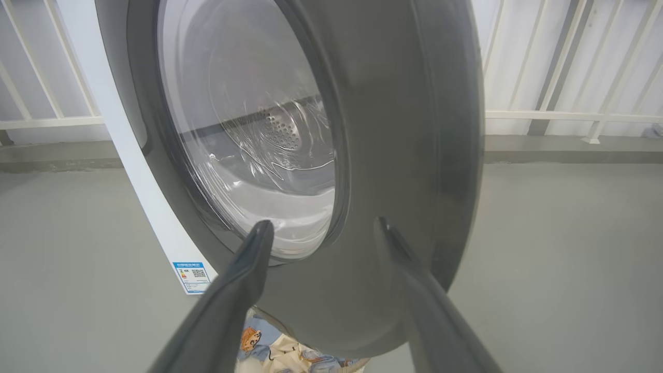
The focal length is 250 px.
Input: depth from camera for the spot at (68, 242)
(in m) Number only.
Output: 0.765
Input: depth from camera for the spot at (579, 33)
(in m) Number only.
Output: 1.083
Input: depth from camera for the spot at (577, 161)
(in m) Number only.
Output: 1.261
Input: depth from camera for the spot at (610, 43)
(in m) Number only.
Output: 1.073
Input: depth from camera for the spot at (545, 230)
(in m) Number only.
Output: 0.816
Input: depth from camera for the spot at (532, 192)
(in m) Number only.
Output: 1.020
